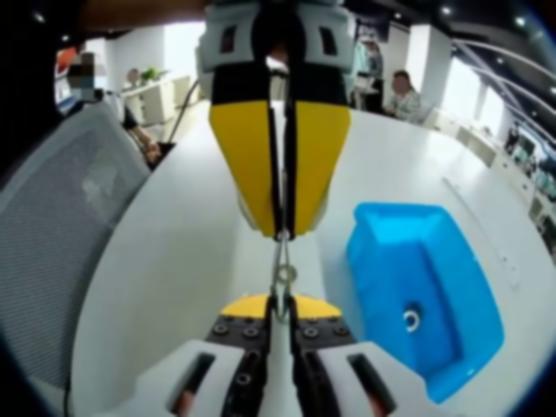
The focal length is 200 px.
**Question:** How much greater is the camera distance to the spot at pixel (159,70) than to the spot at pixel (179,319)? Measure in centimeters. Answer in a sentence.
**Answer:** The range offset of the spot at pixel (159,70) beyond the spot at pixel (179,319) is 277.5 cm.

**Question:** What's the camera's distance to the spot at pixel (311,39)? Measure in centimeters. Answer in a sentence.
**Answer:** The estimated depth of the spot at pixel (311,39) from the camera is 6.4 cm.

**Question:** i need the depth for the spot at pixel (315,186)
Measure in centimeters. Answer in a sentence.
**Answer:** From where the picture was taken, the spot at pixel (315,186) is about 6.3 cm away.

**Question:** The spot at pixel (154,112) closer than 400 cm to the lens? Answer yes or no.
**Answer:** Yes

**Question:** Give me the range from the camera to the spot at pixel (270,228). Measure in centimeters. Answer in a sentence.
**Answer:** The camera sees the spot at pixel (270,228) at a depth of 6.4 cm.

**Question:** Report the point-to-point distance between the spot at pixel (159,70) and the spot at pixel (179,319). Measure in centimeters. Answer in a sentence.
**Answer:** The spot at pixel (179,319) lies at a distance from the spot at pixel (159,70) of about 481.6 cm.

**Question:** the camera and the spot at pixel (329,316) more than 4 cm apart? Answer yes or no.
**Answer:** Yes

